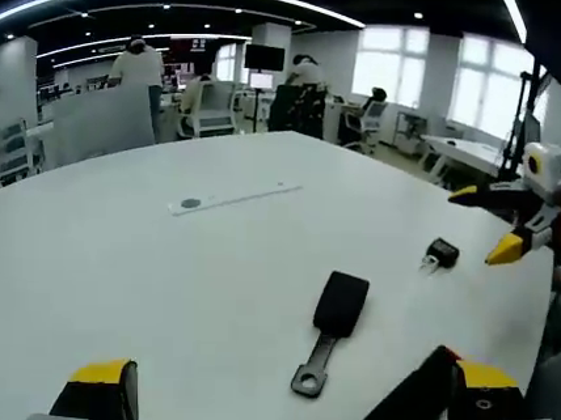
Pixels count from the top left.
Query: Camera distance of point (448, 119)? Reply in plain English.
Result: Point (448, 119) is at a depth of 160.4 in.
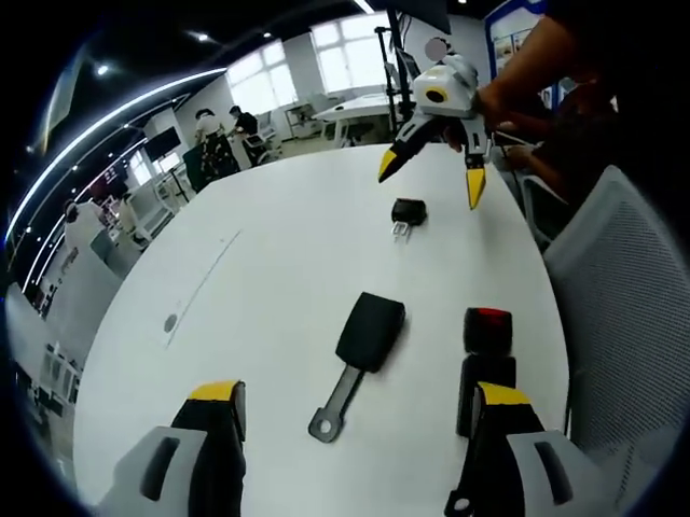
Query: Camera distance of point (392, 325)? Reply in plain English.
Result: Point (392, 325) is at a depth of 8.6 in.
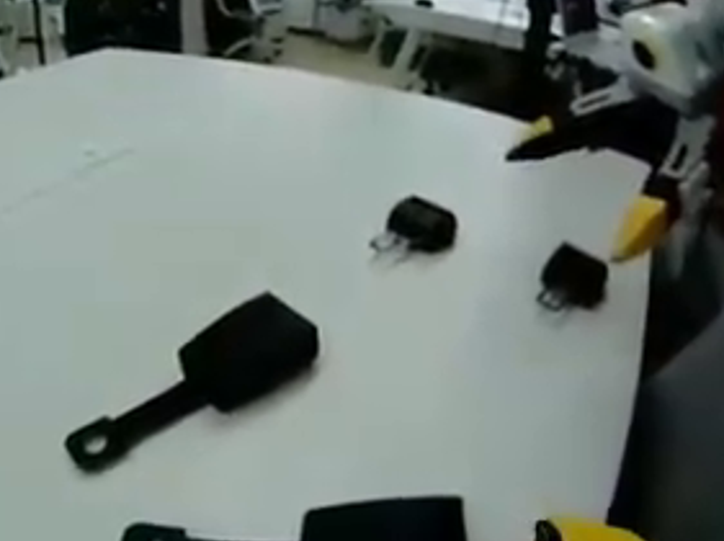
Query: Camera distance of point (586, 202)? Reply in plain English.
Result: Point (586, 202) is at a depth of 22.4 in.
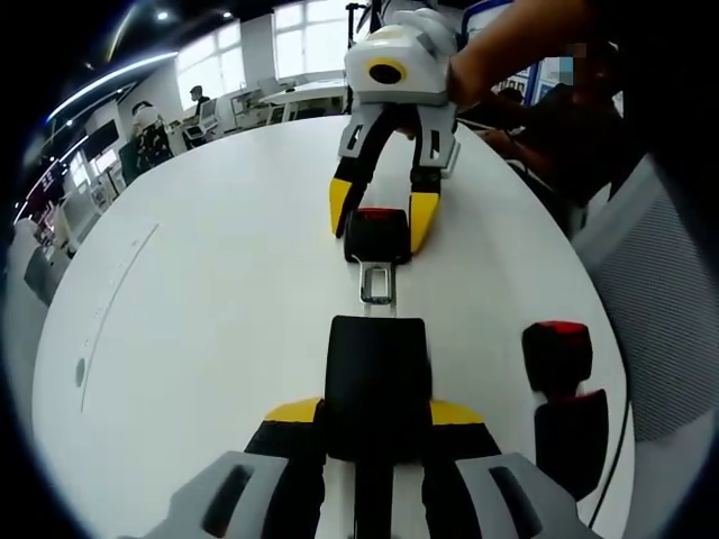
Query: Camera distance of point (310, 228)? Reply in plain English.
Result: Point (310, 228) is at a depth of 8.2 in.
